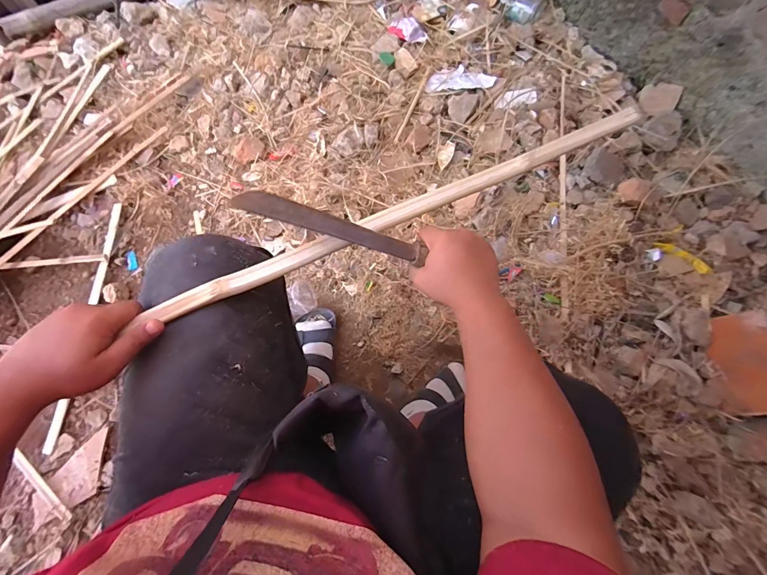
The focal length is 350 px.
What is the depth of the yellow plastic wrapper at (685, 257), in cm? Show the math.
Endpoints: (657, 242), (711, 272)
Actual size ≈ 14.7 cm
Size in the image = sqrt((711 - 657)^2 + (272 - 242)^2) = 62 px
Depth = focal length * actual size / size in the image = 350 * 14.7 / 62 = 83.0 cm
